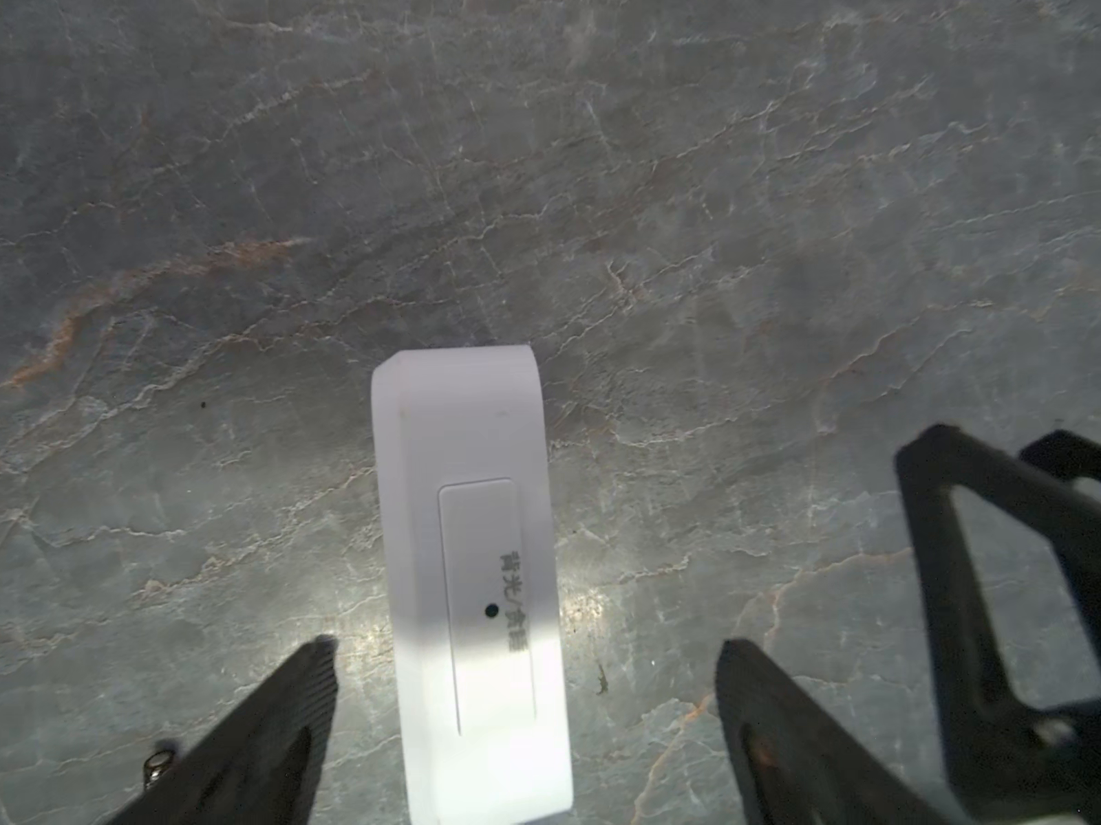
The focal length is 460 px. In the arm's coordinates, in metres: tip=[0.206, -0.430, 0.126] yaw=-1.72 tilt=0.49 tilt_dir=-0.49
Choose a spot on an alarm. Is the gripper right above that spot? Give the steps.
Alarm: at (471, 542)
Where the gripper would land: (496, 608)
Error right in the image ≈ -0.006 m
Error up in the image ≈ 0.016 m
Image right, in the arm's axes = (cos(yaw), sin(yaw)) = (cos(-1.72), sin(-1.72)) = (-0.149, -0.989)
Image up, in the arm's axes = (-sin(yaw), cos(yaw)) = (0.989, -0.149)
Move = error right × image right + error up × image up = -0.006 × (-0.149, -0.989) + 0.016 × (0.989, -0.149) = (0.017, 0.004) m
New position = tip + move = (0.206, -0.430) + (0.017, 0.004) = (0.223, -0.426) m
Distance to move = √(0.017² + 0.004²) = 0.017 m
Lined up (within 0.02 m)? 0.017 < 0.02, so yes
